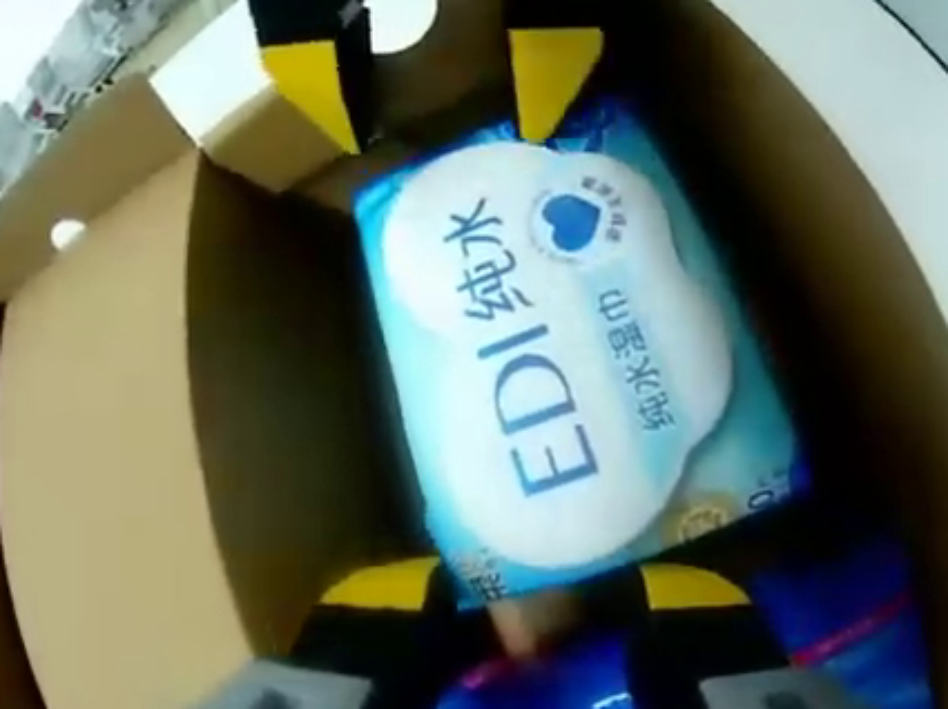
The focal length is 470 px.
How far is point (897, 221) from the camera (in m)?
0.062
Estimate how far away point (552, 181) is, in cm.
11.3
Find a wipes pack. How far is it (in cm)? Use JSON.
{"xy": [594, 413], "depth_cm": 10.0}
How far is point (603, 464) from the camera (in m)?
0.098
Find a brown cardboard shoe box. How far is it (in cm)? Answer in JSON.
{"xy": [163, 431], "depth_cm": 8.8}
